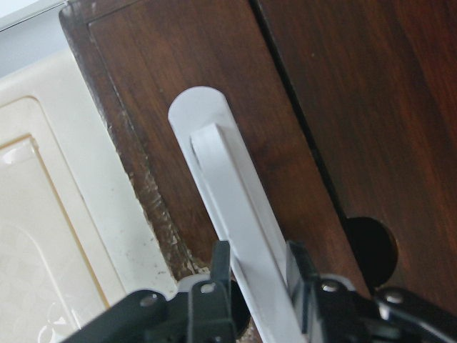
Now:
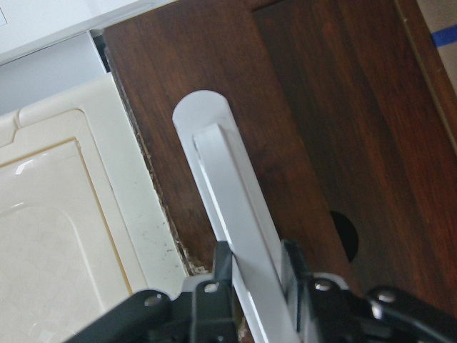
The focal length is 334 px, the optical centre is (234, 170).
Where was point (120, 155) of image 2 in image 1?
[90, 155]
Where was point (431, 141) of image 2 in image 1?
out of view
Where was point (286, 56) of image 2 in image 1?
[303, 15]
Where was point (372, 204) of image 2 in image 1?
[416, 205]
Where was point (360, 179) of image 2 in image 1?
[401, 174]
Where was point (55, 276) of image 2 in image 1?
[20, 308]
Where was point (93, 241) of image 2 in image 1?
[65, 264]
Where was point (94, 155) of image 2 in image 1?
[57, 156]
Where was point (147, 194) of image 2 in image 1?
[128, 203]
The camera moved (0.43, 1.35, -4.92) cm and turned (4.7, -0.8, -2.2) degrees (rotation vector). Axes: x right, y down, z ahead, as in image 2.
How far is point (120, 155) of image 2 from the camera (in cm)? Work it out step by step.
Match in image 1: (90, 155)
Lens distortion: small
With the camera's turn undone = (90, 155) rotated by (-4.7, 0.8, 2.2) degrees = (96, 177)
Parallax in x = 96 - 120 = -24 px
Pixels from centre = 96 - 234 = -138 px
Depth = (focal length * move right - pixels from centre * move ahead) / parallax = (334 * 0.43 - (-138) * (-4.92)) / (-24) = (143.62 - 678.96) / (-24) = -535.34 / (-24) = 22.3 cm
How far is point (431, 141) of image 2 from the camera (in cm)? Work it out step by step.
Match in image 1: out of view, so can't triangulate
Depth by eye ~ 21.5 cm
